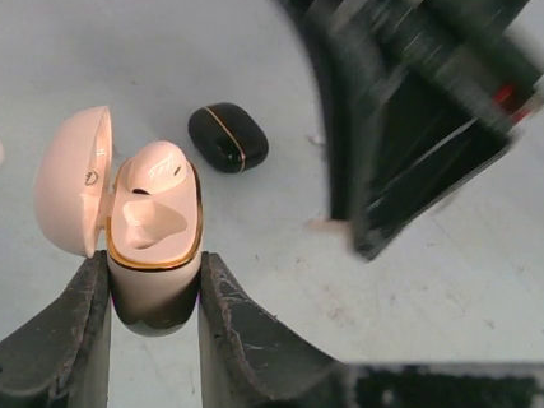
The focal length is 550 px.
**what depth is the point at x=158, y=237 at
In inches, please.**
5.0 inches

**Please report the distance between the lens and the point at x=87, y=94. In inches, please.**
14.3 inches

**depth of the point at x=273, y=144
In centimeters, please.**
39.3 centimeters

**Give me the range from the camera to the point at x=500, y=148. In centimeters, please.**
23.8 centimeters

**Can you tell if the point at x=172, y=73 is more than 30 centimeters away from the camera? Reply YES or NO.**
YES

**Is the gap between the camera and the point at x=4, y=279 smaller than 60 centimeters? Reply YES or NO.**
YES

